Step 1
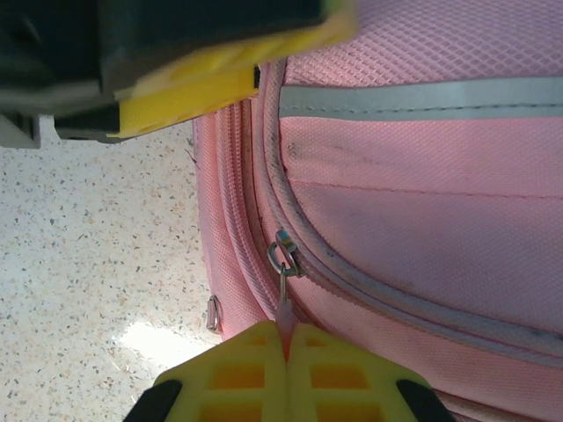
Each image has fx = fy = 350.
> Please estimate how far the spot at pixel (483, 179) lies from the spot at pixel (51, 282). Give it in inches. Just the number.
10.5
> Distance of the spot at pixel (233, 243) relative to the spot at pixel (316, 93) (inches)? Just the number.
2.4
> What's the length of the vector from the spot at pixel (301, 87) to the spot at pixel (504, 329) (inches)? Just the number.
3.7
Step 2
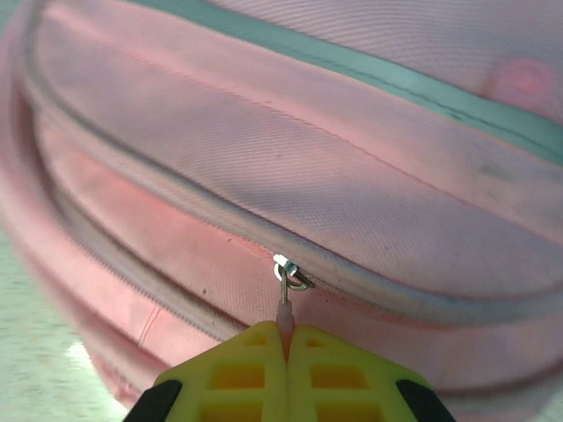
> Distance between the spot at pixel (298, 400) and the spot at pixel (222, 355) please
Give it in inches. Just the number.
0.9
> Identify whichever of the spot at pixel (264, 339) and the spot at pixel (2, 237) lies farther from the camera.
spot at pixel (2, 237)
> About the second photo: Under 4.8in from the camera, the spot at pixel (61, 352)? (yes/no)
no
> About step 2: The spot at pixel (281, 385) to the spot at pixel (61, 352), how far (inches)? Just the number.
9.1
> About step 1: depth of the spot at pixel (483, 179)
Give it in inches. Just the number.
3.8
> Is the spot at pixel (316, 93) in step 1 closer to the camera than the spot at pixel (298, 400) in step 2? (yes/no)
no
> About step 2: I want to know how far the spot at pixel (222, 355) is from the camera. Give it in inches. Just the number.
2.9
